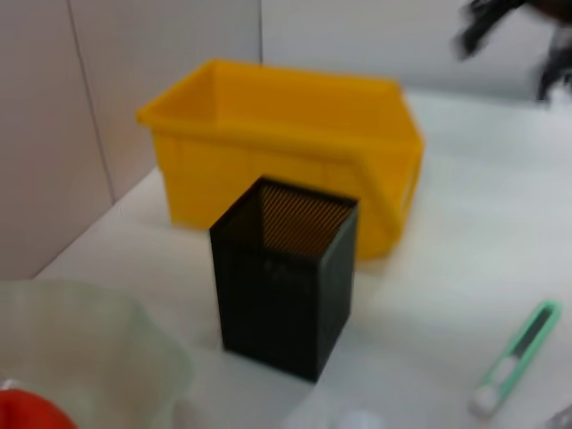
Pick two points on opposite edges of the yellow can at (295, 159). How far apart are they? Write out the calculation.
Real size: about 23.8 cm
Edges: (154, 143), (418, 174)
Size in pixels = sqrt((418 - 154)^2 + (174 - 143)^2) = 266 px
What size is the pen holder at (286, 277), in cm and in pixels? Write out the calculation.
Real size: about 12.2 cm
Edges: (257, 361), (300, 186)
Size in pixels = sqrt((300 - 257)^2 + (361 - 186)^2) = 180 px
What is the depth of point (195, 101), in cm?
50.0
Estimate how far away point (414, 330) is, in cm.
40.0
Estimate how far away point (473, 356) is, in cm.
37.9
